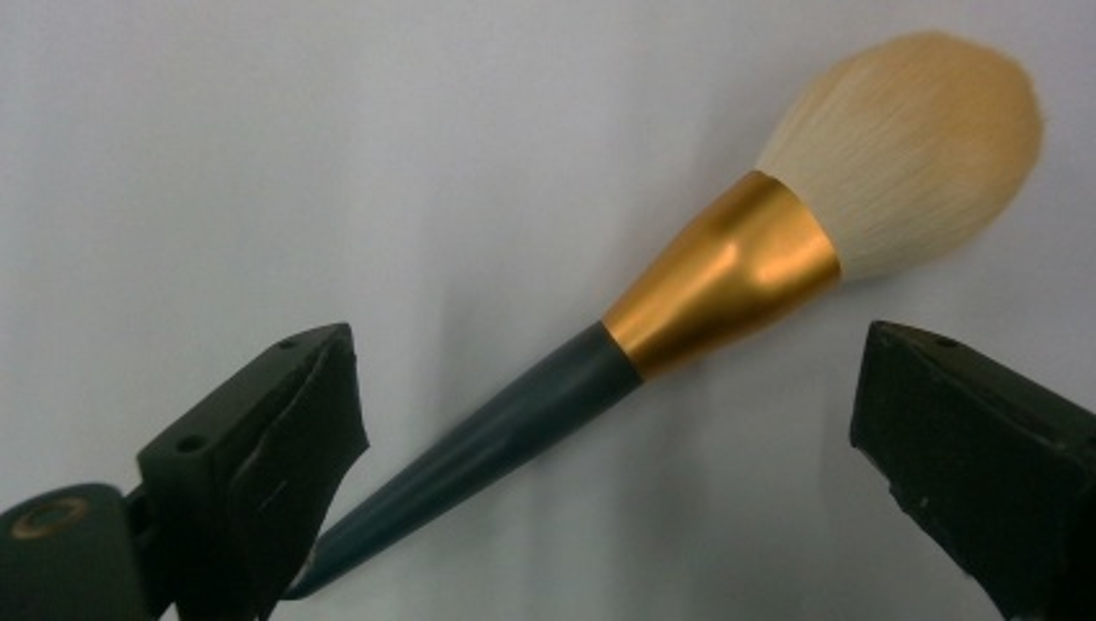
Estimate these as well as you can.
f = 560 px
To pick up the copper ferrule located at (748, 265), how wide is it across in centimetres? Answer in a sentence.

The real-world width of the copper ferrule located at (748, 265) is close to 2.5 centimeters.

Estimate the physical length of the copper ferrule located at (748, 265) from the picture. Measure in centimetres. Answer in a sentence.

The overall length of the copper ferrule located at (748, 265) works out to 4.6 centimeters.

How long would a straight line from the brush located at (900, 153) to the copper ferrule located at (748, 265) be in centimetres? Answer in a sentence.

The copper ferrule located at (748, 265) lies at a distance from the brush located at (900, 153) of about 3.3 centimeters.

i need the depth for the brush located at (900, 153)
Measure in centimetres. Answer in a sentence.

The brush located at (900, 153) is at a depth of 10.2 centimeters.

